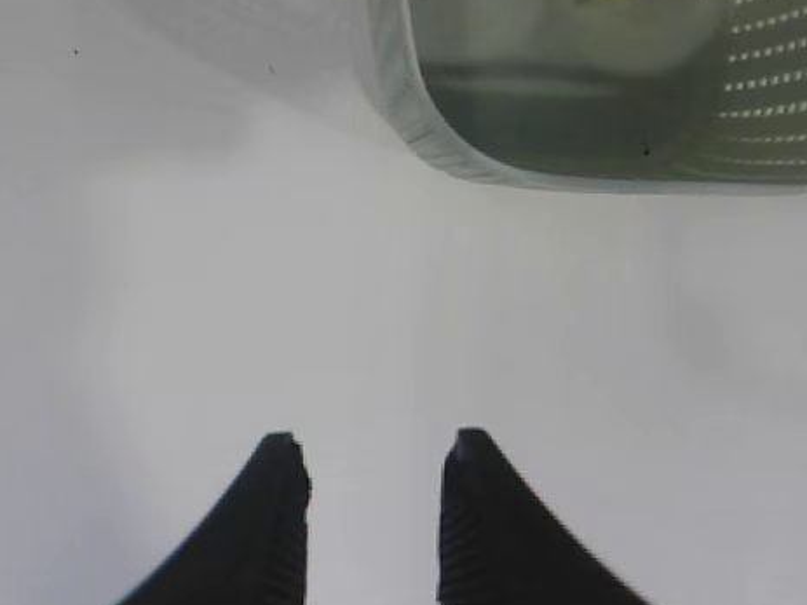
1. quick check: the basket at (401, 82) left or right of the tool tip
right
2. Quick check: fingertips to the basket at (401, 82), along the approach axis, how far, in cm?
about 13.1 cm
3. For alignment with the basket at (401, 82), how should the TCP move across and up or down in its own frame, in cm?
1.1 cm to the right, 2.6 cm up
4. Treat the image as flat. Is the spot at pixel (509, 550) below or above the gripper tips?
below
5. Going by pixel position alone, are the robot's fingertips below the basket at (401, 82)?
yes
